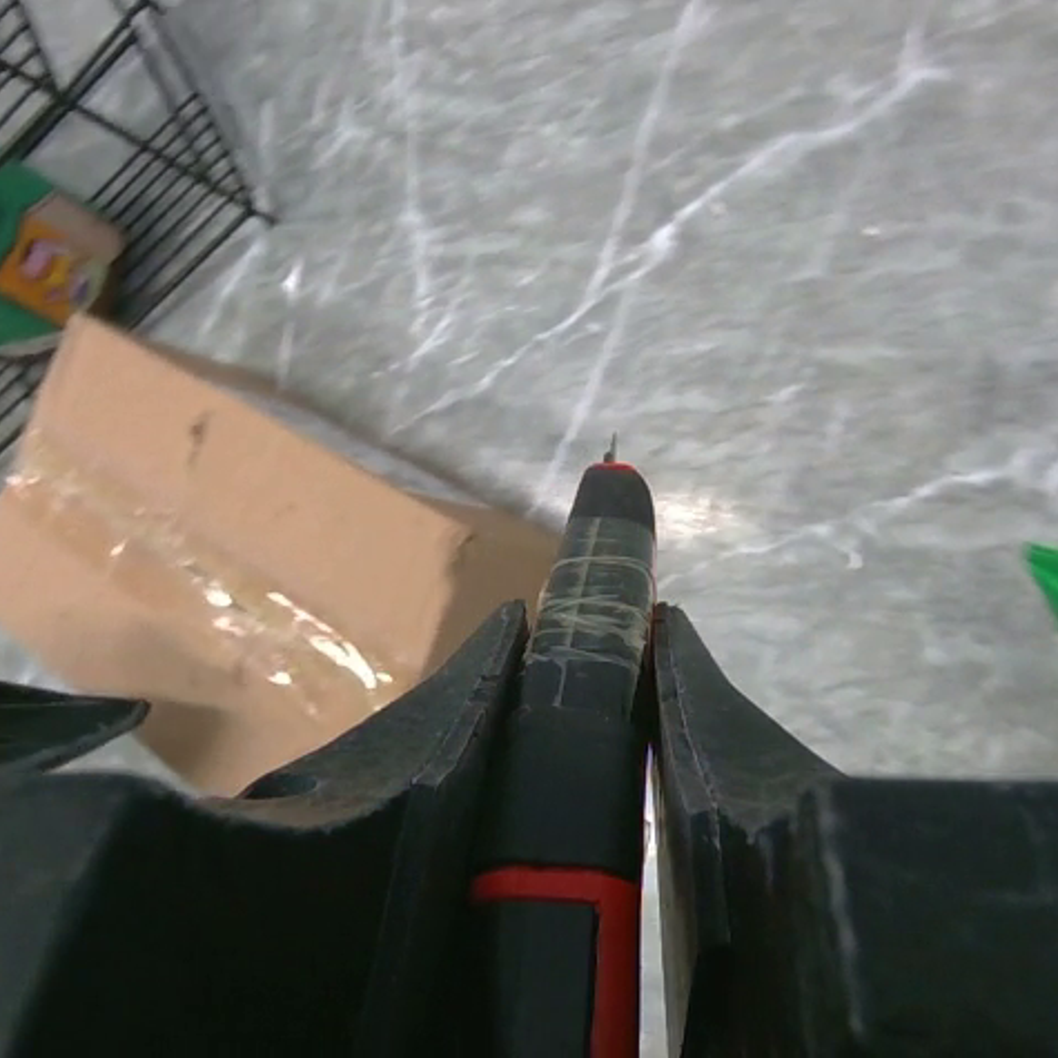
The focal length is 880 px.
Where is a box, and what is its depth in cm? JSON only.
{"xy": [190, 557], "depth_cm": 39.6}
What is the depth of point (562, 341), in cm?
45.6
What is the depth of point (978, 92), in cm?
39.4
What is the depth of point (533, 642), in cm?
12.7
